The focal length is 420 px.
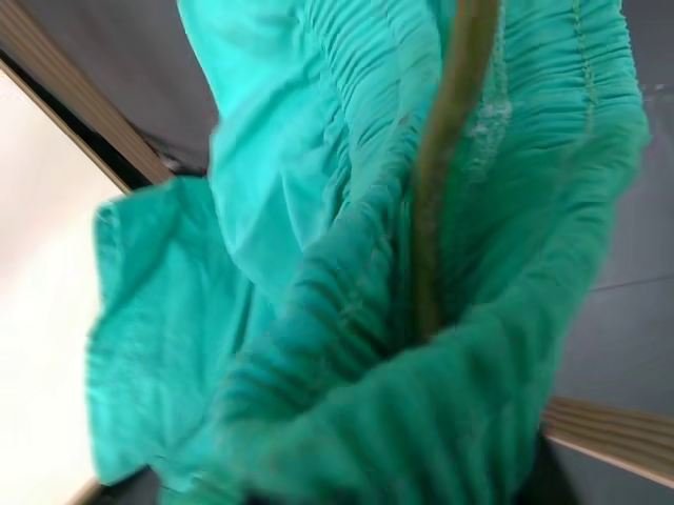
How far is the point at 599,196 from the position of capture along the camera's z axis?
8.5 centimetres

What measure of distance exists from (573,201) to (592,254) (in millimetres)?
13

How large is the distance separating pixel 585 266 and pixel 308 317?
0.053 meters

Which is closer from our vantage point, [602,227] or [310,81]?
[602,227]

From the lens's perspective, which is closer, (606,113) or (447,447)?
(447,447)

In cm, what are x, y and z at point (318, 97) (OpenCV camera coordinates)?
(-0.5, -5.2, 13.7)

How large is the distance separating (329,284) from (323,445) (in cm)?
2.9

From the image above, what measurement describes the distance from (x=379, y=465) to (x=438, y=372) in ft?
0.053

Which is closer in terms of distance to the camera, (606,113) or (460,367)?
(460,367)

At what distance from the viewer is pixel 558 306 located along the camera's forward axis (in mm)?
73

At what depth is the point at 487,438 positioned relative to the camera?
6.4cm

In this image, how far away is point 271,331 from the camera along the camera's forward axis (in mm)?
76

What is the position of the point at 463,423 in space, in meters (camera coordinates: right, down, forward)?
(0.020, 0.026, 0.063)

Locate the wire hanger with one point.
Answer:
(442, 158)

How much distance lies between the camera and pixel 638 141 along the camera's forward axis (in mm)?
91

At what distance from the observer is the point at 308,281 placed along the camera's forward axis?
7.9cm

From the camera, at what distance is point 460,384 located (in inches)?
2.50

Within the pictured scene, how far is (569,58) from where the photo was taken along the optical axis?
0.101 m
